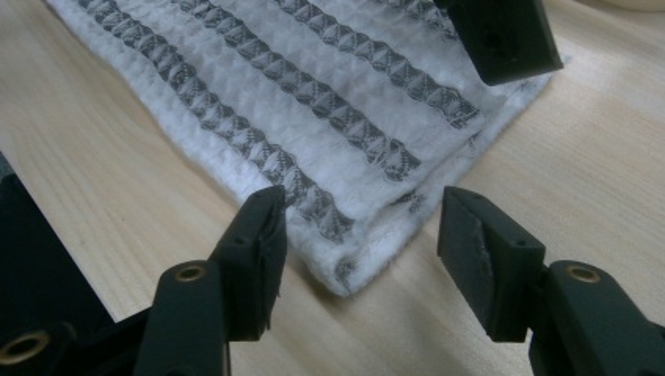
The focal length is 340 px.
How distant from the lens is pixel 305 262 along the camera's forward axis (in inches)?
4.36

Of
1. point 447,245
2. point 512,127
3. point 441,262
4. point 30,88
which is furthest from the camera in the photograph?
point 30,88

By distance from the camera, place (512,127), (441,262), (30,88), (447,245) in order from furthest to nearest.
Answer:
(30,88), (512,127), (441,262), (447,245)

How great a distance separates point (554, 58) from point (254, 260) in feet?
0.347

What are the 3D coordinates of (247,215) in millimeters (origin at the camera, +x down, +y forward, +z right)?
(6, 80, -20)

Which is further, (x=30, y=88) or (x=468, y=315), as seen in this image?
(x=30, y=88)

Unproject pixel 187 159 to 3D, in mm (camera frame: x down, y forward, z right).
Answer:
(-12, 139, -59)

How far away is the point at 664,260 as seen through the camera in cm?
11.1

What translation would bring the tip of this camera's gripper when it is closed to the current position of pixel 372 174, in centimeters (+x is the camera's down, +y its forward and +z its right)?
(-1.3, 0.9, 0.6)

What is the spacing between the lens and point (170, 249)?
122 millimetres

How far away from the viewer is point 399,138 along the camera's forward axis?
131 mm

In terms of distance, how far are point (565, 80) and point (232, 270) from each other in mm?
156

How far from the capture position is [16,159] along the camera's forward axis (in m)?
0.143

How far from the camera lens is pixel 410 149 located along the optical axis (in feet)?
0.420

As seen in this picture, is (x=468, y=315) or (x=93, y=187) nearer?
(x=468, y=315)

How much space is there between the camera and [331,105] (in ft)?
0.462

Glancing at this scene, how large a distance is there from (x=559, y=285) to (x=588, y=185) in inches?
3.31

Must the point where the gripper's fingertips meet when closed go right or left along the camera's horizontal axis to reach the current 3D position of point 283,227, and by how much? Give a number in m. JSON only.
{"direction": "left", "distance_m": 0.021}

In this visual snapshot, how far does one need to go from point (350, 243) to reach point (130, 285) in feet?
0.255

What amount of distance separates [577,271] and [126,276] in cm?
13.2

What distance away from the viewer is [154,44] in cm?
16.1

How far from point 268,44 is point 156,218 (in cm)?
9.2

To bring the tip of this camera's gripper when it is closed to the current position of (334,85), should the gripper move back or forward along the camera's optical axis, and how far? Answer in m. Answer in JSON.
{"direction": "forward", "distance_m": 0.034}

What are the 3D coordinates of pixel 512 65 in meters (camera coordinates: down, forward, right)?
(-0.041, 0.111, 0.060)

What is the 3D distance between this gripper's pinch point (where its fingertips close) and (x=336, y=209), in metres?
0.008

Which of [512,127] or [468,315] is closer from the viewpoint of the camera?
[468,315]

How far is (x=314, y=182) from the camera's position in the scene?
0.122m
